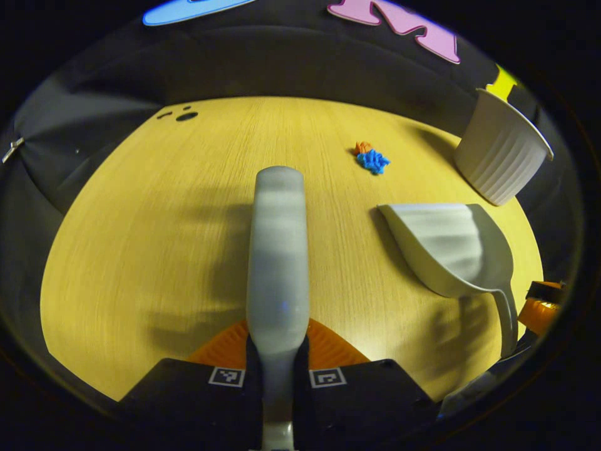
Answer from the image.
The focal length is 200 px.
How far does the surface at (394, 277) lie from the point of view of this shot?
About 7.3 inches.
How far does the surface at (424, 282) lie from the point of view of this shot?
About 7.1 inches.
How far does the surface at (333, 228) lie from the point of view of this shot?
About 8.3 inches.
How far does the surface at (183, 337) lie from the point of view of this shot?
About 4.9 inches.
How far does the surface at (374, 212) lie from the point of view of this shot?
About 9.1 inches.
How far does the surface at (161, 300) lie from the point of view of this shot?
About 5.4 inches.
